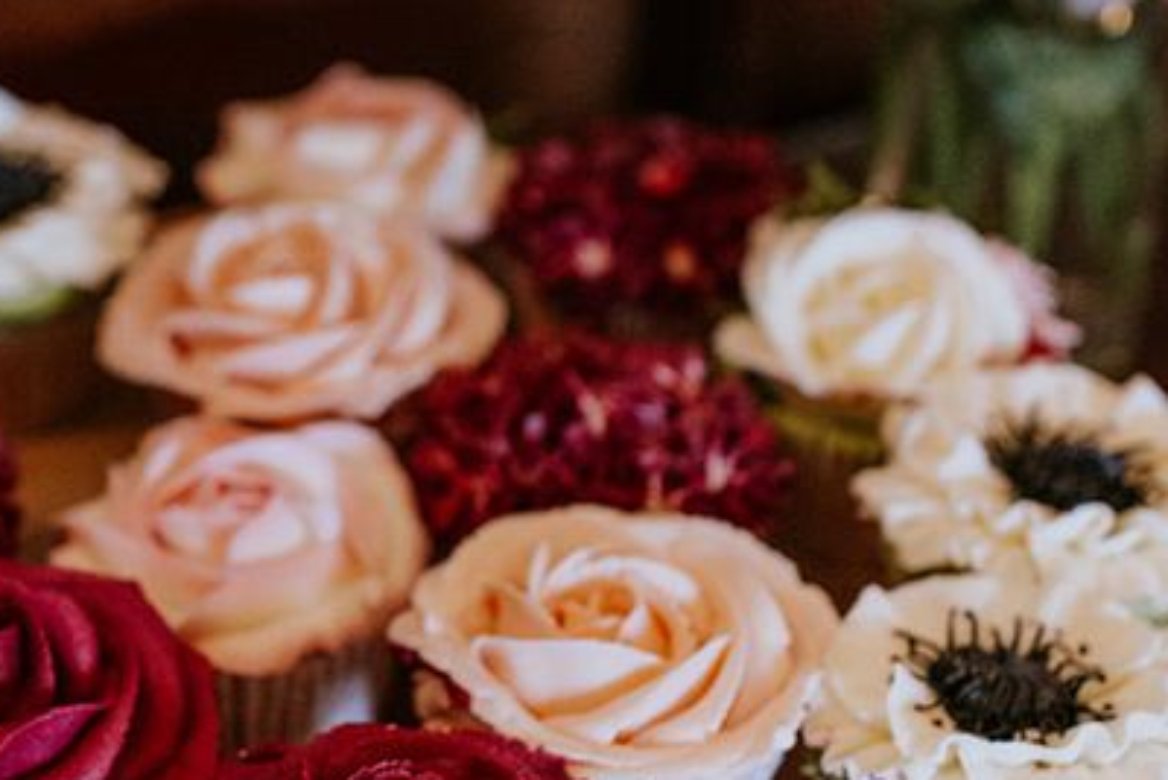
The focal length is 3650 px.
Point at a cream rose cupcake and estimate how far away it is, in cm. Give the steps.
Position in the image: (632, 673)
Endpoints: (451, 556), (778, 766)
Size in the image = √((778 − 451)² + (766 − 556)²) = 389 px
Actual size ≈ 6.5 cm
Distance from the camera = focal length × actual size ÷ size in the image = 3650 × 6.5 ÷ 389 = 61.0 cm
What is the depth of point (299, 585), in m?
0.64
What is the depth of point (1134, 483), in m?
0.66
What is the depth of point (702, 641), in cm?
60.8
